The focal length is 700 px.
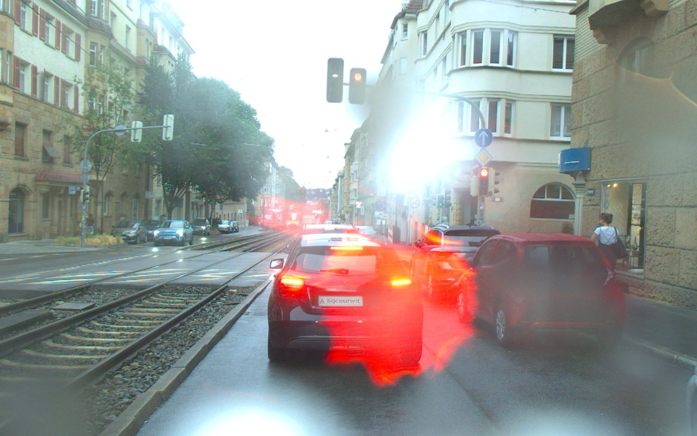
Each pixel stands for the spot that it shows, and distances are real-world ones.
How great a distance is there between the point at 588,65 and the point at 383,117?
54708 mm

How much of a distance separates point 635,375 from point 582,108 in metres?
12.7

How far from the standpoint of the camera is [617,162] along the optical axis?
1659 cm

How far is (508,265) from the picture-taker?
9463 mm

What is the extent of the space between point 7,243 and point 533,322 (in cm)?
3324

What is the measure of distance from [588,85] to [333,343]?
1366 cm

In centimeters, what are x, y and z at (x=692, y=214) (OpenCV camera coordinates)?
(644, -5, 1314)

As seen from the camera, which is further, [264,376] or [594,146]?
[594,146]

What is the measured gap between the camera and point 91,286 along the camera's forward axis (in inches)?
623

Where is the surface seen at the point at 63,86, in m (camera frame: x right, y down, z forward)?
(-17.55, -7.72, 43.01)

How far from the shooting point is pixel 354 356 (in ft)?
25.0

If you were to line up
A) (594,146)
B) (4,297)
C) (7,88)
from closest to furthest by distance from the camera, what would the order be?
(4,297), (594,146), (7,88)

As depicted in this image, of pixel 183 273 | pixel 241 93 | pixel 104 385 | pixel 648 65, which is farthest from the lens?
pixel 241 93

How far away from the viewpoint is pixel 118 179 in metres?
54.9

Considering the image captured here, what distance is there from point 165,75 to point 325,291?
175ft

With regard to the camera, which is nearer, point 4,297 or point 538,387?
point 538,387

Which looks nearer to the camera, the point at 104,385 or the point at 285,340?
the point at 104,385

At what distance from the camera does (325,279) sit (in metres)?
7.57

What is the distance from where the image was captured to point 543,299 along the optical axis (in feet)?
29.7

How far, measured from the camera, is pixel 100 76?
40.3 metres

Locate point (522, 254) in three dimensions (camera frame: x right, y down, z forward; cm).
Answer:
(231, 46, 929)

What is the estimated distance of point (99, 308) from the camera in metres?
11.8

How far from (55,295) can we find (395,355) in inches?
338
